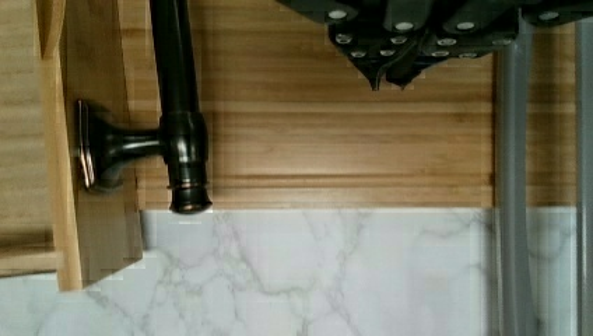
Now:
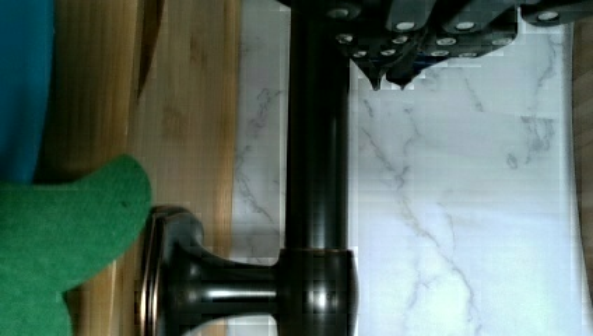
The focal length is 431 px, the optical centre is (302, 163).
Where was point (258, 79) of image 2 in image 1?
out of view
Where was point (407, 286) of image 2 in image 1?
out of view
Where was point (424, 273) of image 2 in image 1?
out of view
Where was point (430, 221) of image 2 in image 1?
out of view
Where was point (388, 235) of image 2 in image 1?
out of view
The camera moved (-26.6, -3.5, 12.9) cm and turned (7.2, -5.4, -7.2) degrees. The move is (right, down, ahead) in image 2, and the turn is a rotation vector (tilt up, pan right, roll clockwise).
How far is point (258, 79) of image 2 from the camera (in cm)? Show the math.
Match in image 1: out of view, so can't triangulate
Estimated depth: about 23.2 cm
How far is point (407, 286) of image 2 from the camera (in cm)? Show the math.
Match in image 1: out of view, so can't triangulate
Estimated depth: about 21.3 cm
